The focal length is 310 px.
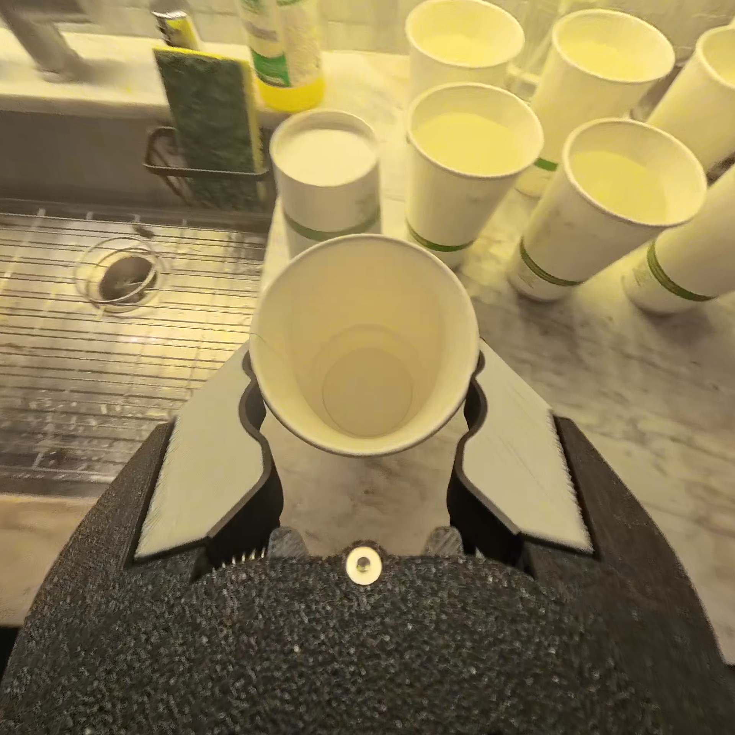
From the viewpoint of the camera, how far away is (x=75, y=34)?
395 millimetres

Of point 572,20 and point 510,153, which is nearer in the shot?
point 510,153

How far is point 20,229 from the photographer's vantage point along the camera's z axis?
497 millimetres

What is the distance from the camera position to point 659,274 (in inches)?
10.12

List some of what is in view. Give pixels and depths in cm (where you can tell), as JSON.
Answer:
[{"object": "marble counter", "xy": [596, 397], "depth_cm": 25.7}, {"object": "green band", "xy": [342, 231]}, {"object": "upturned cup", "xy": [324, 175], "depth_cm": 17.0}]

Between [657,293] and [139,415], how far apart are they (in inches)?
23.21

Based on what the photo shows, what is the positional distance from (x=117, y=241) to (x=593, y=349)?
2.222ft

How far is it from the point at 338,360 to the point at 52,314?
1.778 feet

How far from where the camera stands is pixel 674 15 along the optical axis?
35.0 centimetres

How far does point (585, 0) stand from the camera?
0.288m

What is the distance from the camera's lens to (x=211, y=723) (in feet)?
0.122

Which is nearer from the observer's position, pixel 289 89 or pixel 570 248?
pixel 570 248

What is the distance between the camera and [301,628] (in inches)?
1.76

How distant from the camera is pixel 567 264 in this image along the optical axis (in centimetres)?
23.3

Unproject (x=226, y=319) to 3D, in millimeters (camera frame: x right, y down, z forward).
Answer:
(-212, -72, 465)

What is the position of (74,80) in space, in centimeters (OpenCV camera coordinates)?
(-34.9, -34.2, 36.8)

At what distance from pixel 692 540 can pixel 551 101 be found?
1.166ft

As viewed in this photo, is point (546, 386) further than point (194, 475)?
Yes
